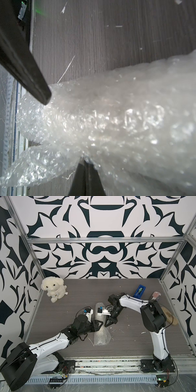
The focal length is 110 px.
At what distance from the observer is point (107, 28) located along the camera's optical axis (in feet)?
0.490

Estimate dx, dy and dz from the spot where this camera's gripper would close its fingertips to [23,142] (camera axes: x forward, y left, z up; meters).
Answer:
(0.148, 0.168, -0.046)

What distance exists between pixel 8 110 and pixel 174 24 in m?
0.386

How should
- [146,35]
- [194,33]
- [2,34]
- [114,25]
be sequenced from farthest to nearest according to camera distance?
[114,25] → [146,35] → [194,33] → [2,34]

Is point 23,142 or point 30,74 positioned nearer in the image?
point 30,74

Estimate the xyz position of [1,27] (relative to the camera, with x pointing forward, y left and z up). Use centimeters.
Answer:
(4.9, 4.7, 3.2)

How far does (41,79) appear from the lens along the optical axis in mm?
66

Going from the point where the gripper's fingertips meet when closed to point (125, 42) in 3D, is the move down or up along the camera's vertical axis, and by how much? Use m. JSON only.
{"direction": "up", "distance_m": 0.113}

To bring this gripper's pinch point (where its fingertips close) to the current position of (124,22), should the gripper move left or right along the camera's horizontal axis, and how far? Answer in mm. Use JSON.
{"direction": "right", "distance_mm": 40}

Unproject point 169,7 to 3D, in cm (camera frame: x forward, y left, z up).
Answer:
(11.4, -6.9, 8.2)

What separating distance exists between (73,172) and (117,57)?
0.161 m

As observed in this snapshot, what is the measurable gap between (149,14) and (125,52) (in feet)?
0.137

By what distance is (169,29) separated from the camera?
0.113 meters

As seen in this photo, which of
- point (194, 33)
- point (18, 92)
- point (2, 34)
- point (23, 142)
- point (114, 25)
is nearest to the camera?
point (2, 34)

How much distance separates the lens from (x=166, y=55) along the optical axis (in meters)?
0.112

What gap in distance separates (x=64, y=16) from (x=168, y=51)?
7.17 inches

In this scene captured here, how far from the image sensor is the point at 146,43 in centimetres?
12.3

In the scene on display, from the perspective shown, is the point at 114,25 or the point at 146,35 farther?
the point at 114,25

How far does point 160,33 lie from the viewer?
0.383ft

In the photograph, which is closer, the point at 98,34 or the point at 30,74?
the point at 30,74

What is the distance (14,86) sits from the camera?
0.939ft

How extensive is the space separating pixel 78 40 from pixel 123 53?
8.1 centimetres

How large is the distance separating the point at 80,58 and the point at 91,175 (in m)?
0.146

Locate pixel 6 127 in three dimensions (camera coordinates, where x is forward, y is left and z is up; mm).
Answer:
(291, 260, -78)

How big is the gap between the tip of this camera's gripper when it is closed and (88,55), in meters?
0.129

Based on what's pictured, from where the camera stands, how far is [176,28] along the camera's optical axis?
0.110 metres

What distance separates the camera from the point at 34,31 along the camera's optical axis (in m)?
0.255
